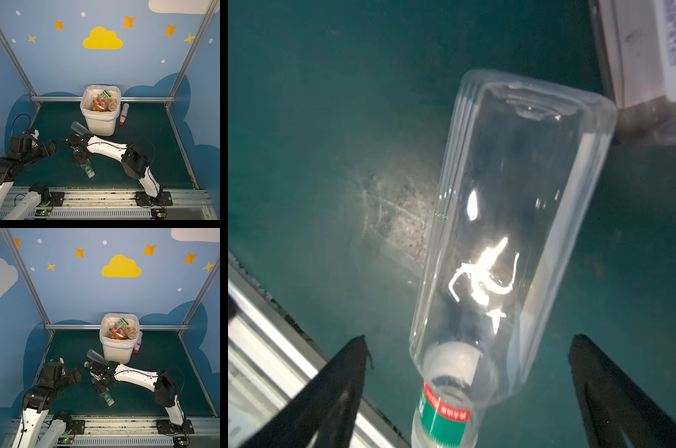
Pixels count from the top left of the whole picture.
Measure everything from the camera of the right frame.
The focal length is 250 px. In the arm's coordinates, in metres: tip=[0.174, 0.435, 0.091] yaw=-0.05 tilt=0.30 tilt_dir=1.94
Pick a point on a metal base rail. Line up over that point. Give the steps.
Metal base rail: pixel (264, 365)
Where the gripper would land: (475, 265)
Gap right in the picture: about -0.168 m
Gap up in the picture: about -0.089 m
Picture right, in the arm's axes = (cos(yaw), sin(yaw)) = (cos(-0.05), sin(-0.05)) = (0.999, -0.050)
Picture up, in the arm's axes = (-sin(yaw), cos(yaw)) = (0.050, 0.999)
Move = gap right * picture right + gap up * picture up = -0.168 * (0.999, -0.050) + (-0.089) * (0.050, 0.999) = (-0.172, -0.081) m
Target = tip + move = (0.174, 0.435) + (-0.172, -0.081) = (0.002, 0.354) m
Distance to move = sqrt((-0.172)^2 + (-0.081)^2) = 0.190 m
Lined up to begin with (within 0.02 m)? 0.190 >= 0.02, so no
